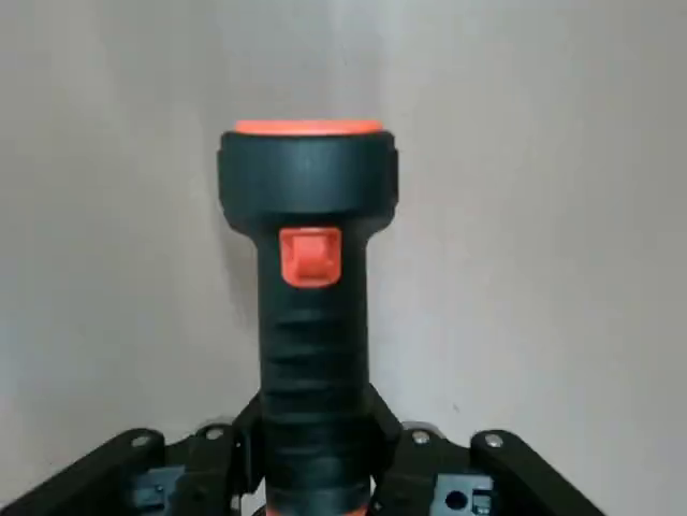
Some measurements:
(1) Need depth of the spot at x=118, y=254 from the camera.
Solution: 0.250 meters
(2) distance camera the point at x=309, y=269
Solution: 0.098 meters
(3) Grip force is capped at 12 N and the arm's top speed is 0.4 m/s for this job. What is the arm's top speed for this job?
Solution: The arm's top speed is 0.4 m/s.
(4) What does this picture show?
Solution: A black flashlight with orange parts is held upright between the black jaws of a gripper, in front of a plain grey surface.
(5) Given the spot at x=292, y=496 and the spot at x=671, y=117, return the one closer to the camera.
Solution: the spot at x=292, y=496
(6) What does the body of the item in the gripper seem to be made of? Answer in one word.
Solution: Plastic
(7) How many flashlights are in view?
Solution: Just one
